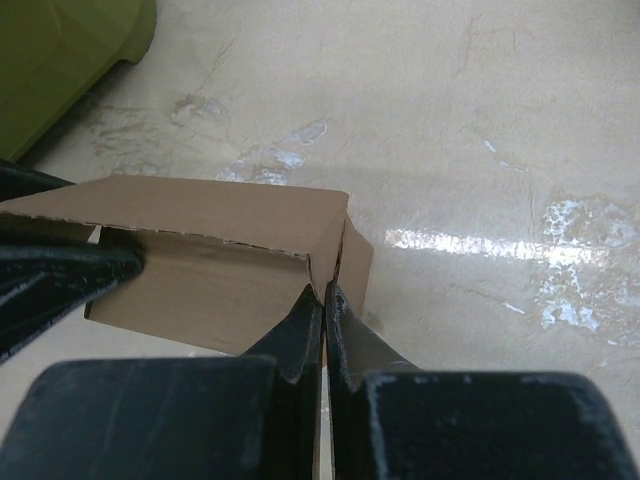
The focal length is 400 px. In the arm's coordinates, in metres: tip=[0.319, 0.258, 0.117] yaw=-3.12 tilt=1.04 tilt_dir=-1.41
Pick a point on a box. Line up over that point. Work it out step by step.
Box: at (232, 252)
Going straight down, the gripper lands at: (364, 298)
Error right in the image ≈ -0.040 m
Error up in the image ≈ 0.017 m
Image right, in the arm's axes = (cos(yaw), sin(yaw)) = (cos(-3.12), sin(-3.12)) = (-1.000, -0.022)
Image up, in the arm's axes = (-sin(yaw), cos(yaw)) = (0.022, -1.000)
Move = error right × image right + error up × image up = -0.040 × (-1.000, -0.022) + 0.017 × (0.022, -1.000) = (0.040, -0.016) m
New position = tip + move = (0.319, 0.258) + (0.040, -0.016) = (0.359, 0.242) m
Length of the move = √(0.040² + (-0.016)²) = 0.043 m
Lined up already (within 0.02 m)? 0.043 ≥ 0.02, so no
